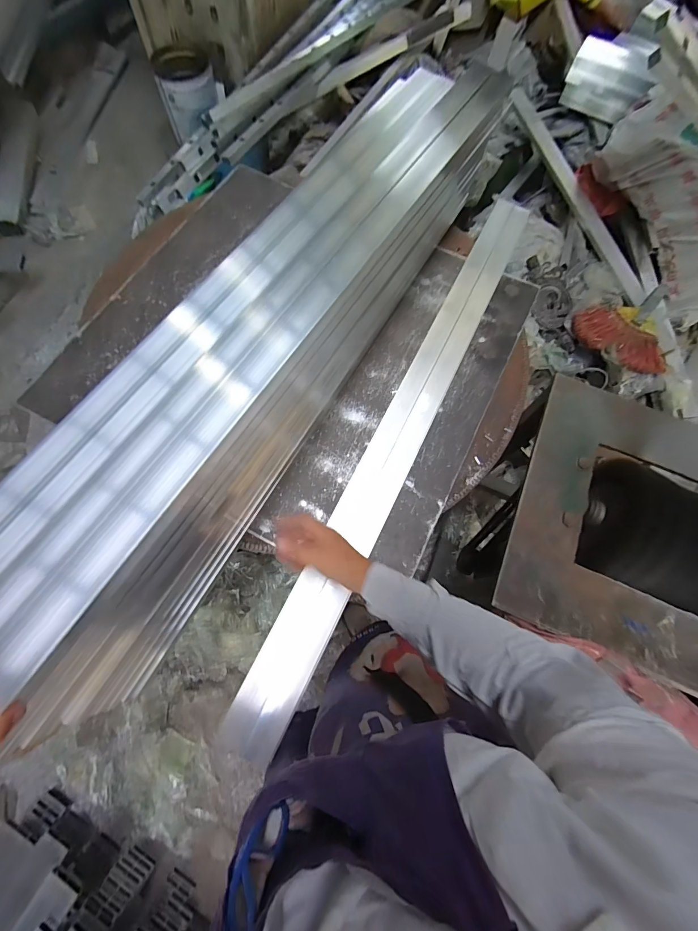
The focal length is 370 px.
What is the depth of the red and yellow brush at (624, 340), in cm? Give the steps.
Opposite edges: (573, 316), (666, 366)
True size across the view ≈ 37.2 cm
Apparent size = sqrt((666 - 573)^2 + (366 - 316)^2) = 106 px
Depth = focal length * true size / apparent size = 370 * 37.2 / 106 = 129.8 cm
